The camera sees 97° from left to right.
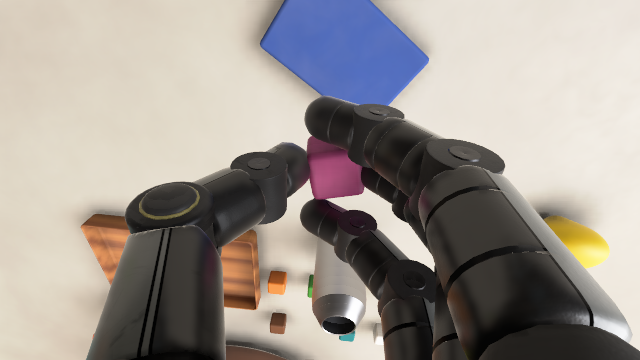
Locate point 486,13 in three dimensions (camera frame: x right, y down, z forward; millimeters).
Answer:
(164, -164, 280)

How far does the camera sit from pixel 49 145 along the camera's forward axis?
1.310 feet

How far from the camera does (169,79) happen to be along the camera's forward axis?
0.337 meters

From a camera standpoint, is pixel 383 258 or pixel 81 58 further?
pixel 81 58

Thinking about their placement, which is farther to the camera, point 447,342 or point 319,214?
point 319,214

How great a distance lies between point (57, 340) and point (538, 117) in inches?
43.30

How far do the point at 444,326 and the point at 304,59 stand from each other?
28.0 centimetres

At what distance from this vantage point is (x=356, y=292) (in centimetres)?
35.2

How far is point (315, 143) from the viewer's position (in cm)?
15.9

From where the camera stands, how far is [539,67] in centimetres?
30.3

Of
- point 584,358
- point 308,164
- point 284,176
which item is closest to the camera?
point 584,358

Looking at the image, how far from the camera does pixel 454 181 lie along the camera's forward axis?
7.6cm

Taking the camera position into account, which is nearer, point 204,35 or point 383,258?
point 383,258

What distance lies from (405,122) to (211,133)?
1.046 ft

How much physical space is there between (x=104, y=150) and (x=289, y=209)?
0.271 m

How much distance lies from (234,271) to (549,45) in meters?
0.542

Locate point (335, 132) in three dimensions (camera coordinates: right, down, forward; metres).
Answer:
(0.007, -0.021, 0.123)

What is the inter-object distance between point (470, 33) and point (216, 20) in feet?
0.863

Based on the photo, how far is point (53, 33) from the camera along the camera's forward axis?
1.043 ft

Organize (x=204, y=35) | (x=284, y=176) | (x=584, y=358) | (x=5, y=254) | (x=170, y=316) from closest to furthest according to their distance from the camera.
(x=584, y=358) < (x=170, y=316) < (x=284, y=176) < (x=204, y=35) < (x=5, y=254)

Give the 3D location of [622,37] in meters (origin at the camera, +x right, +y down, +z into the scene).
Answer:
(0.301, -0.142, 0.283)

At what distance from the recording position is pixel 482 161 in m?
0.085

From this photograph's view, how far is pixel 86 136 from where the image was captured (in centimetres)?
38.7
